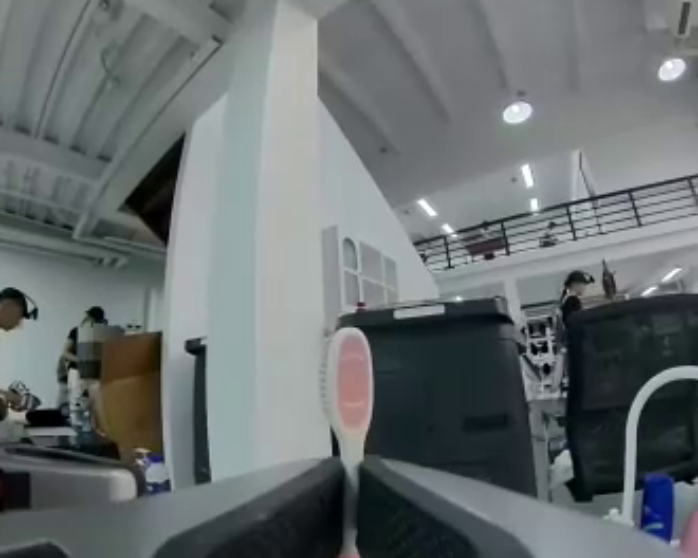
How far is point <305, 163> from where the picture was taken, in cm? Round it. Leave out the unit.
94
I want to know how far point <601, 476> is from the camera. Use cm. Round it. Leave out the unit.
70
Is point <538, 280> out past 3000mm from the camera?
Yep.
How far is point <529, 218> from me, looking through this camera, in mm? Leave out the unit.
5503
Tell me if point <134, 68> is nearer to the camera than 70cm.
Nope.
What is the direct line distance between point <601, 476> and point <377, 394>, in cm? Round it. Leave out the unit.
75
